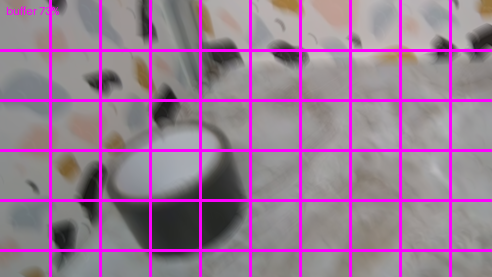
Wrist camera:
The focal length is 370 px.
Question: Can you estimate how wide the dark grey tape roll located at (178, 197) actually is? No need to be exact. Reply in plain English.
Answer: 83 mm wide.

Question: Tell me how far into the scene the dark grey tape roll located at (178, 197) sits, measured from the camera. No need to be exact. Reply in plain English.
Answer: The depth is 243 mm.

